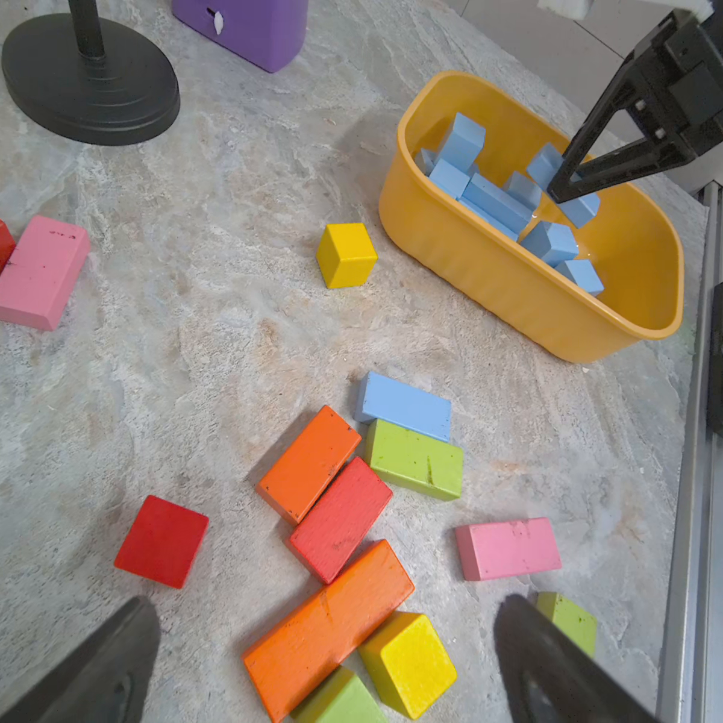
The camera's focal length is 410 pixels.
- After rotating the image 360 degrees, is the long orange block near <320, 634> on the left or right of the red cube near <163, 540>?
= right
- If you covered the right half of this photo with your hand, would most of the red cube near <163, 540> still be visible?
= yes
